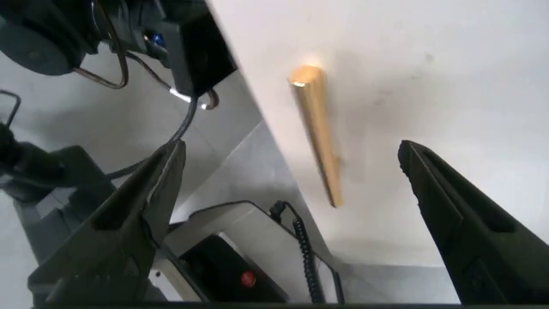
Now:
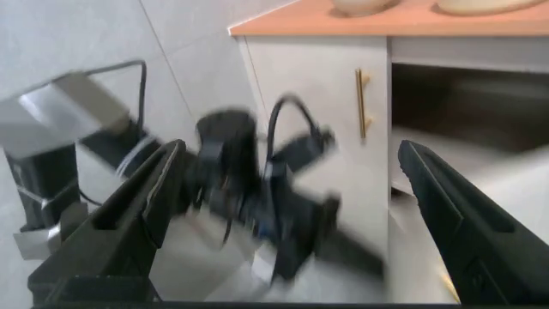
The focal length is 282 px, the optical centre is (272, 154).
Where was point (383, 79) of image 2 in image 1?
out of view
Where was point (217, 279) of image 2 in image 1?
[181, 200]
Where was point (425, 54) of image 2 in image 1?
out of view
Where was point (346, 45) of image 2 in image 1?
out of view
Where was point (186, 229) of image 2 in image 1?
[125, 158]
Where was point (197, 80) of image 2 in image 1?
out of view
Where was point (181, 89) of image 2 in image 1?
out of view
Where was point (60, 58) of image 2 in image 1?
out of view
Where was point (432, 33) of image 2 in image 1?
out of view
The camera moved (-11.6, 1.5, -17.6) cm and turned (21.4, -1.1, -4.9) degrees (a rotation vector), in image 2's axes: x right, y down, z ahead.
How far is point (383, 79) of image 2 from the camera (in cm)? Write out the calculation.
In image 1: out of view, so can't triangulate
Depth ≈ 49.7 cm
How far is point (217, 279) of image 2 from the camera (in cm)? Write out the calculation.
In image 1: (181, 200)
Lens distortion: small
Without the rotation = (181, 200) rotated by (-21.4, 1.1, 4.9) degrees = (166, 311)
Shift in x = 166 - 217 = -51 px
Pixels from centre = 166 - 272 = -106 px
Depth = (focal length × move right - pixels from centre × move ahead) / shift = (282 × (-11.6) - (-106) × (-17.6)) / (-51) = (-3271.2 - 1865.6) / (-51) = -5136.8 / (-51) = 100.7 cm
